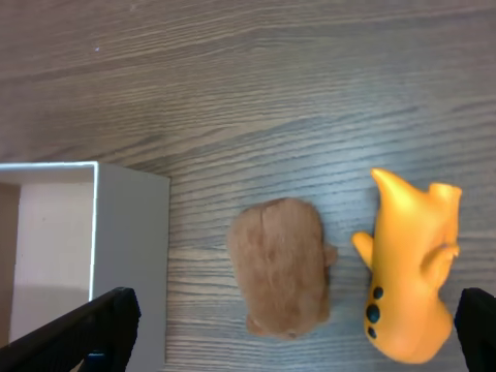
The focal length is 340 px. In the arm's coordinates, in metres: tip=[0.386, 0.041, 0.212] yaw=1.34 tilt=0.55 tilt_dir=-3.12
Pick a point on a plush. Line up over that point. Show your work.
Plush: pixel (282, 257)
Where the gripper would land: (327, 248)
Gap right in the picture ≈ -0.028 m
Gap up in the picture ≈ -0.002 m
Picture right, in the arm's axes = (cos(yaw), sin(yaw)) = (cos(1.34), sin(1.34)) = (0.229, 0.973)
Picture up, in the arm's axes = (-sin(yaw), cos(yaw)) = (-0.973, 0.229)
Move = gap right × picture right + gap up × picture up = -0.028 × (0.229, 0.973) + (-0.002) × (-0.973, 0.229) = (-0.004, -0.028) m
New position = tip + move = (0.386, 0.041) + (-0.004, -0.028) = (0.382, 0.013) m
Distance to move = √((-0.004)² + (-0.028)²) = 0.028 m
Already lined up (within 0.02 m)? 0.028 ≥ 0.02, so no
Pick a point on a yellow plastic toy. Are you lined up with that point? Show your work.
Yellow plastic toy: pixel (409, 253)
Where the gripper would land: (327, 248)
Gap right in the picture ≈ 0.061 m
Gap up in the picture ≈ 0.001 m
Picture right, in the arm's axes = (cos(yaw), sin(yaw)) = (cos(1.34), sin(1.34)) = (0.229, 0.973)
Picture up, in the arm's axes = (-sin(yaw), cos(yaw)) = (-0.973, 0.229)
Move = gap right × picture right + gap up × picture up = 0.061 × (0.229, 0.973) + 0.001 × (-0.973, 0.229) = (0.013, 0.060) m
New position = tip + move = (0.386, 0.041) + (0.013, 0.060) = (0.399, 0.101) m
Distance to move = √(0.013² + 0.060²) = 0.061 m
Lined up (within 0.02 m)? 0.061 ≥ 0.02, so no
